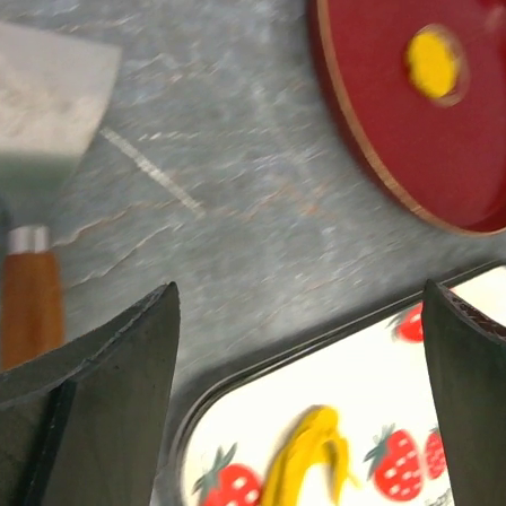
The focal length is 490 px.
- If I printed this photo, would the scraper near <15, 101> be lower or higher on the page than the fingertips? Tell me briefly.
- In the photo, the scraper near <15, 101> appears higher than the fingertips.
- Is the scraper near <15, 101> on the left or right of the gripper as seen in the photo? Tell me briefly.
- Left, as far as I can tell.
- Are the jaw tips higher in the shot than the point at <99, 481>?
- Yes.
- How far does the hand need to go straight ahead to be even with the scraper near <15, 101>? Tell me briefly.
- Around 11.5 cm forward.
